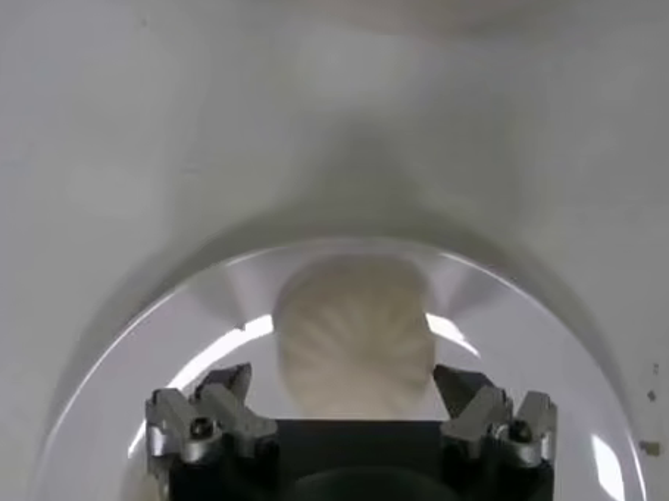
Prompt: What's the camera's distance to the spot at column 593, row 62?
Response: It's about 28.4 centimeters away.

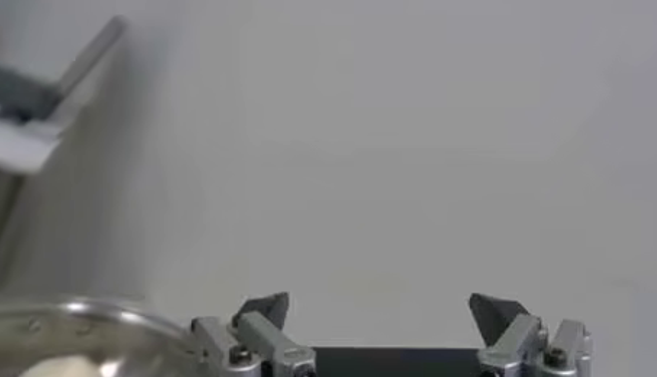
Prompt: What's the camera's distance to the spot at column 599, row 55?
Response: It's about 45.9 centimeters away.

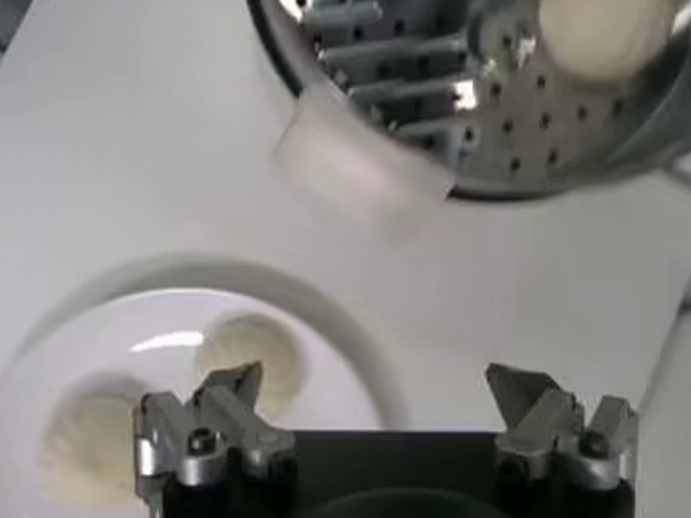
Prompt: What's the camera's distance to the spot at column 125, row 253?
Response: It's about 46.1 centimeters away.

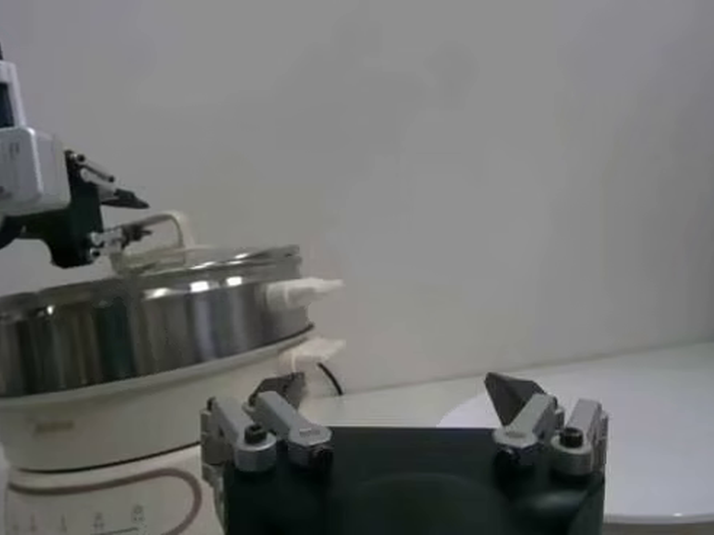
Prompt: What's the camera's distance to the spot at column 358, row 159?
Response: It's about 76.4 centimeters away.

